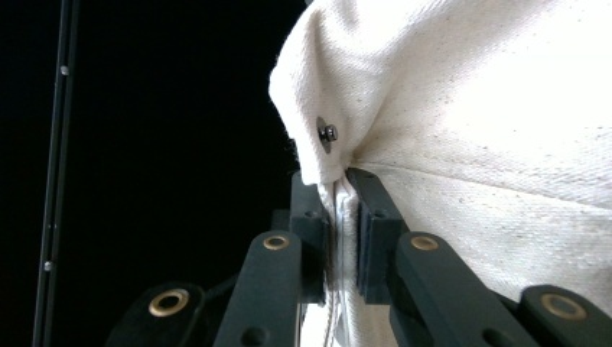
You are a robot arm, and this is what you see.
1. How far is it from the surface at 501,172 over to the surface at 68,263? [mm] A rough figure will do. Don't use digits.
One thousand one hundred four millimetres.
2. How much distance lies between the surface at 479,182 and the surface at 443,281, point to point? [mm] A rough figure will do. Don't use digits.
Ninety-five millimetres.
3. The surface at 484,265 is how far from the camera? [mm] A rough figure will do. Don't use digits.
One hundred thirty-eight millimetres.
4. From the camera, how far is the surface at 443,281? [mm] A rough figure will do. Don't use digits.
Sixty-two millimetres.
5. Tell me how far into the scene the surface at 501,172 sits, measured from the camera. [mm] A rough figure will do. Don't use digits.
One hundred thirty-three millimetres.
6. Tell me the distance between the camera and the surface at 479,182. [mm] A rough figure will do. Don't use digits.
One hundred forty millimetres.
7. Please report the distance between the lens and the surface at 570,168. [mm] A rough figure will do. Don't use digits.
One hundred sixteen millimetres.
8. Range to the surface at 68,263? [mm] A rough figure will do. Don't use digits.
Eight hundred ninety millimetres.
